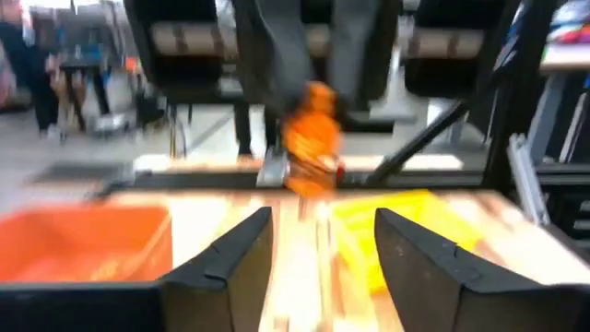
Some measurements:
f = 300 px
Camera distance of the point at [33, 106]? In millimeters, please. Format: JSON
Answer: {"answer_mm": 3581}
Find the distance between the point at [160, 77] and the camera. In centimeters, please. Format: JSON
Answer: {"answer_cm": 16.5}
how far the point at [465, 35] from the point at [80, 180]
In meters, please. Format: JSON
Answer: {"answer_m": 3.201}
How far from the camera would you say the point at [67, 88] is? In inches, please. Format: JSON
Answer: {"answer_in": 140.9}
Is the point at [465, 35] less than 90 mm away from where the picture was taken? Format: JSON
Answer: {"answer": false}
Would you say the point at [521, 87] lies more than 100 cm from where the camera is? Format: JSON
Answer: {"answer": false}
